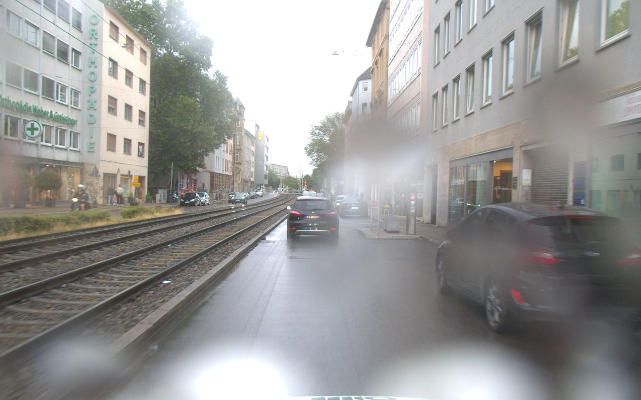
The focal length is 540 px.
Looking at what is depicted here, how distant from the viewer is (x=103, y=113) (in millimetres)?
46901

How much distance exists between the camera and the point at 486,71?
20476 mm

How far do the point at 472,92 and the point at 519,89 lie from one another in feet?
18.8

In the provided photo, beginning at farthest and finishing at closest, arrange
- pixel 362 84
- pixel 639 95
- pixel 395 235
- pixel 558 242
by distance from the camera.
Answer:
pixel 362 84
pixel 395 235
pixel 639 95
pixel 558 242

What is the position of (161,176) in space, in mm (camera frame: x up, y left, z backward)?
(2653, 22817, -74958)

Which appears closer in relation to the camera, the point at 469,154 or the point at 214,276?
the point at 214,276

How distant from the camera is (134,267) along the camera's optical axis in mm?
11594

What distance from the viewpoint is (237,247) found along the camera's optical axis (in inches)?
609

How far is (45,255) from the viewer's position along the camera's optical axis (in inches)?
545

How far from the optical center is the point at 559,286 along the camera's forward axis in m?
5.72

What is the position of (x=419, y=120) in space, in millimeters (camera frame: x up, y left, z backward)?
(4149, -5364, -30730)

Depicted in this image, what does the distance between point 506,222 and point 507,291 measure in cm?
86

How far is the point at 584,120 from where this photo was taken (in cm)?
1267

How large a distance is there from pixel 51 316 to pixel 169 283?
2.60 m

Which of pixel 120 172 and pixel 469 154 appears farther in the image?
pixel 120 172

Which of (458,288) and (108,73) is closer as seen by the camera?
(458,288)

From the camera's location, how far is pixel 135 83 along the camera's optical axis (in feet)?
181

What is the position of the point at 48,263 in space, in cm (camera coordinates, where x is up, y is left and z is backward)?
(-137, 598, -1160)

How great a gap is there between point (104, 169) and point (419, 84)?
98.1ft

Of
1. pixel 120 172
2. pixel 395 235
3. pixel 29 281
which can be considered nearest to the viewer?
pixel 29 281

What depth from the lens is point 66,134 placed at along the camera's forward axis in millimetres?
43622

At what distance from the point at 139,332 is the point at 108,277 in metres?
5.12

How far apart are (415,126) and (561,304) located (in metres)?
26.9
